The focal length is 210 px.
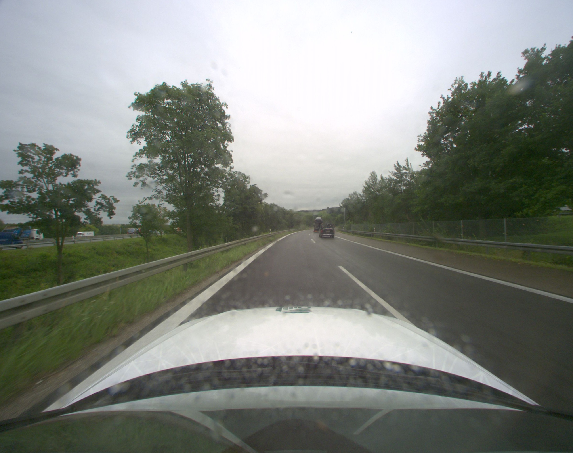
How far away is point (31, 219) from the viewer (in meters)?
18.0

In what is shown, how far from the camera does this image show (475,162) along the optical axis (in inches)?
567

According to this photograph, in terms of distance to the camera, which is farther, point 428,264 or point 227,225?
point 227,225

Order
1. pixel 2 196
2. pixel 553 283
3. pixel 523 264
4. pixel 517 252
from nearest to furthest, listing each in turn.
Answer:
pixel 553 283, pixel 523 264, pixel 517 252, pixel 2 196

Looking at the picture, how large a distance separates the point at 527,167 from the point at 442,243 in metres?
8.44

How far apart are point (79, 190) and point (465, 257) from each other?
2948 cm

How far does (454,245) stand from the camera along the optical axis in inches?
551

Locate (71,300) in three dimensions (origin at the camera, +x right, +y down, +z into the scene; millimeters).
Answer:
(-3139, 1066, 3069)

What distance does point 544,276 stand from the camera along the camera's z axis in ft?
21.4

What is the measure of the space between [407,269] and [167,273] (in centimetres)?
786

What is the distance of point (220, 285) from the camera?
18.3 feet

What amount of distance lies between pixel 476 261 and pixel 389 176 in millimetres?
21939

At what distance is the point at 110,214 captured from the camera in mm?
21799

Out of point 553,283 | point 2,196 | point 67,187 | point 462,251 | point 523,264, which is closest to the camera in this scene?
point 553,283

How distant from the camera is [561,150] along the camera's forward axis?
463 inches

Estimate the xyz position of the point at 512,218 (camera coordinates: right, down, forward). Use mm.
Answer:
(25046, -744, 24199)

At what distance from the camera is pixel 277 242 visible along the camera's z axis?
851 inches

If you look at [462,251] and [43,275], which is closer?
[462,251]

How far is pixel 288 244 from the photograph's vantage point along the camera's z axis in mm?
18428

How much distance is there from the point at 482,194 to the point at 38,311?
22866mm

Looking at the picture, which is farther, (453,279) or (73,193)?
(73,193)

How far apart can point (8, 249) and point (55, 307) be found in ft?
126

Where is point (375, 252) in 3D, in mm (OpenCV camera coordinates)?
(5076, 1602, 12810)
